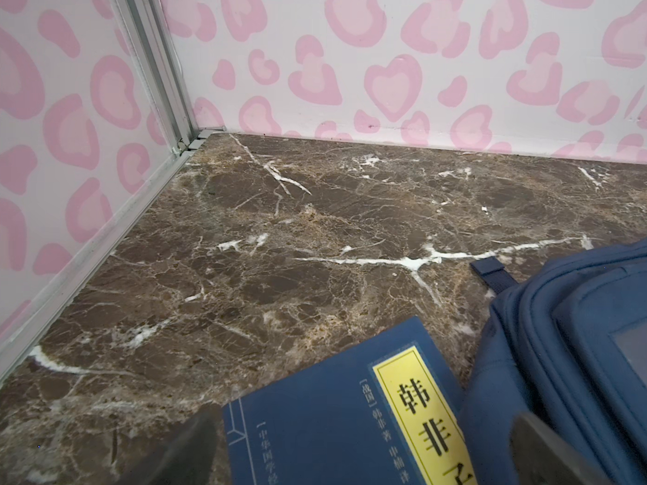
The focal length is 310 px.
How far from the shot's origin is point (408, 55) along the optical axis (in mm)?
375

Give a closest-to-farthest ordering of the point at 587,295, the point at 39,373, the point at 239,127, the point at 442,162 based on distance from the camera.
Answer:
the point at 587,295 < the point at 39,373 < the point at 442,162 < the point at 239,127

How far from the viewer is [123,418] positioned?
192mm

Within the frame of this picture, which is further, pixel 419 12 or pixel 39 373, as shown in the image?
pixel 419 12

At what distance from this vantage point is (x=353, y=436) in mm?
163

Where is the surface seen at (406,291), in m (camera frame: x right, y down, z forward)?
(0.067, 0.037, 0.241)

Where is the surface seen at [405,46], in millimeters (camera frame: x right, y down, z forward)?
(100, -220, 370)

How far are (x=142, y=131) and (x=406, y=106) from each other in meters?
0.338

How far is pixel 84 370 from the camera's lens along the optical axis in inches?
8.44

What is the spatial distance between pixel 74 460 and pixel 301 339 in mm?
131

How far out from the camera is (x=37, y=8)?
11.91 inches

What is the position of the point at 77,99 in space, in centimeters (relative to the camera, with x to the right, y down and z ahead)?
(-23.9, -13.1, 34.2)

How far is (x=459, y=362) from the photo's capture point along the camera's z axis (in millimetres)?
198

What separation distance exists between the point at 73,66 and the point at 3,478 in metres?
0.325

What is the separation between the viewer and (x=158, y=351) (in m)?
0.220

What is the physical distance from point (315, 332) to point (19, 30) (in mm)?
335

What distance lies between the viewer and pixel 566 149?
40.4cm

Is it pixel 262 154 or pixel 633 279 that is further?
pixel 262 154

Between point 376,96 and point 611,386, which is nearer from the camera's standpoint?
point 611,386

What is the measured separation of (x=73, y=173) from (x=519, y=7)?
0.496 m

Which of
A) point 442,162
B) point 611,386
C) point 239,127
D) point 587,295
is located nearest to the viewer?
point 611,386

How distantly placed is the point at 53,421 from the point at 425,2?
0.461 m

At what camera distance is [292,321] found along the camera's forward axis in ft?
0.749
